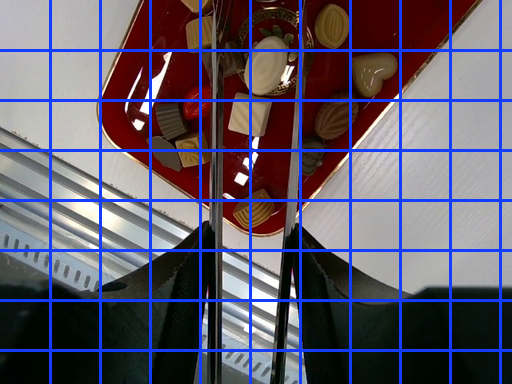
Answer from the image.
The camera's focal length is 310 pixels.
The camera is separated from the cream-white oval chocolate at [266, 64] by 8.0 inches.
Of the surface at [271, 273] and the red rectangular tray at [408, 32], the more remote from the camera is the surface at [271, 273].
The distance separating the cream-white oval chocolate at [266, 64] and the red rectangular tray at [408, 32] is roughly 3.6 inches.
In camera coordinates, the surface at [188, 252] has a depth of 4.1 inches.
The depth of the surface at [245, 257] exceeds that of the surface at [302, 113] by 2.4 inches.
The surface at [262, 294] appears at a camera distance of 11.6 inches.
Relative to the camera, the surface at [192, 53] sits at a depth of 8.6 inches.
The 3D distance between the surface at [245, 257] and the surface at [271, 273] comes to 1.1 inches.
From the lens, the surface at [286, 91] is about 8.6 inches away.
